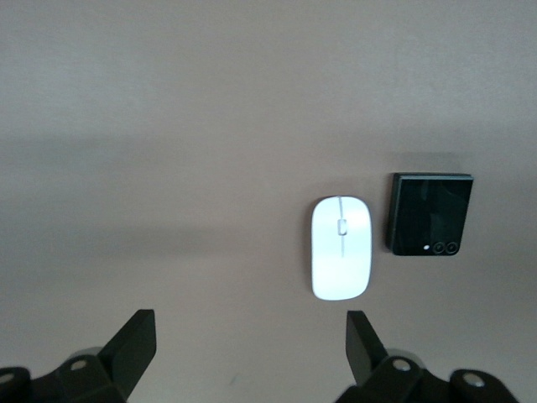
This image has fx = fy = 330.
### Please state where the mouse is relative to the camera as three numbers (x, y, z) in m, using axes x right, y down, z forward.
(0.068, 0.054, 0.315)

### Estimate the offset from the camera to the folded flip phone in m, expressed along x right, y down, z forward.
(0.156, 0.008, 0.317)

